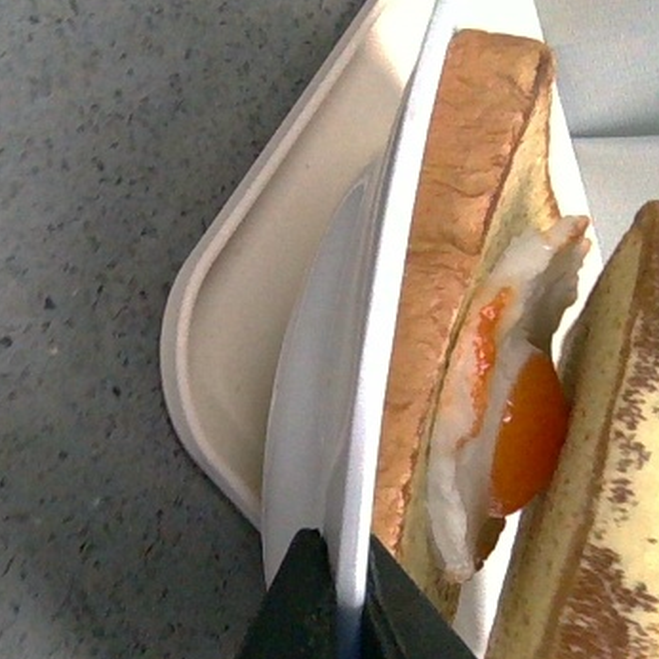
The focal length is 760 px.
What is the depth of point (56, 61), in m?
0.154
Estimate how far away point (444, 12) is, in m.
0.093
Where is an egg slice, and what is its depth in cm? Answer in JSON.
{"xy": [501, 410], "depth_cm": 13.9}
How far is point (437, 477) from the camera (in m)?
0.143
